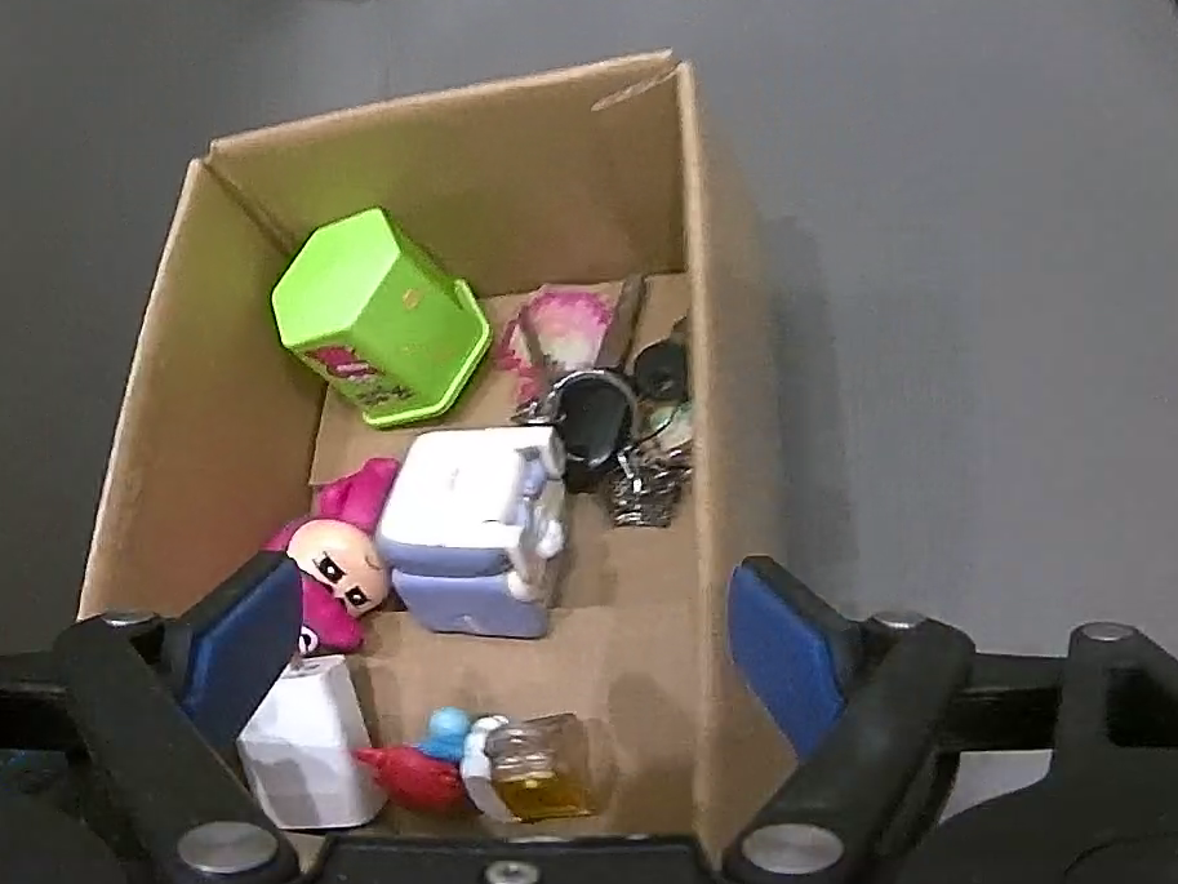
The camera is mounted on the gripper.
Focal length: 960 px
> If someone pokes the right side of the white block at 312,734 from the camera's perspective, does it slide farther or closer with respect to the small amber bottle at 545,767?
farther
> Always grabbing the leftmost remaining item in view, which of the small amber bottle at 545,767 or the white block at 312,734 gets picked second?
the small amber bottle
